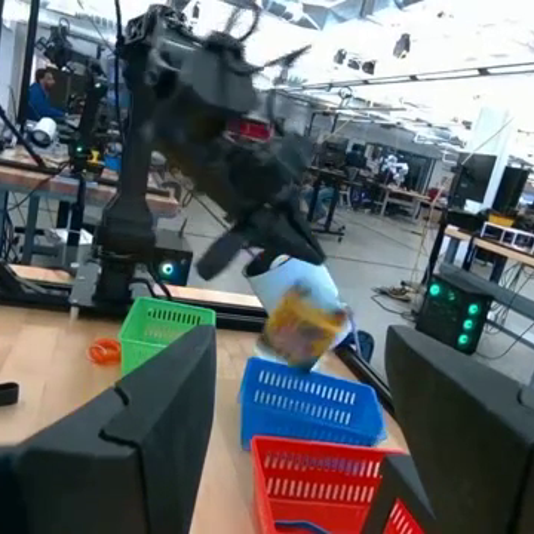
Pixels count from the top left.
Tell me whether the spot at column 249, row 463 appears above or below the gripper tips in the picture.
below
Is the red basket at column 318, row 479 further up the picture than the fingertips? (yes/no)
no
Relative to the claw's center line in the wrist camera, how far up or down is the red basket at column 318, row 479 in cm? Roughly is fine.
28 cm down
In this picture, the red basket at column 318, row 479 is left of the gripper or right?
right
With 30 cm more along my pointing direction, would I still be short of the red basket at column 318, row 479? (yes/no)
no
